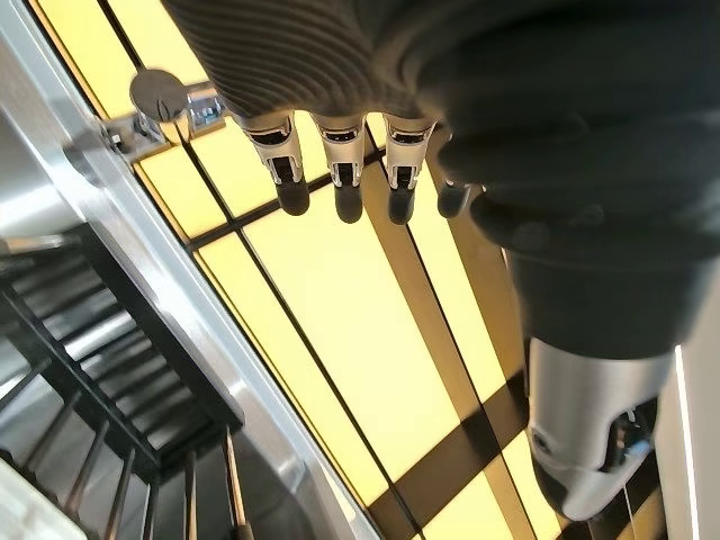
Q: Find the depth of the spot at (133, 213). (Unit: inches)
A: 14.8 in
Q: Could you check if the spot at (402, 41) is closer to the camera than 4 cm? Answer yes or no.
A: No
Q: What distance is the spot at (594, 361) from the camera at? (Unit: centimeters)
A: 6.3 cm
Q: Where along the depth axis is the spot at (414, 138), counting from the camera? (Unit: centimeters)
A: 14.1 cm
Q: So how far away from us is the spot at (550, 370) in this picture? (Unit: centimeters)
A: 7.0 cm
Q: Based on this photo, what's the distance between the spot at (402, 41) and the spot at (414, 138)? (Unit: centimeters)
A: 8.7 cm
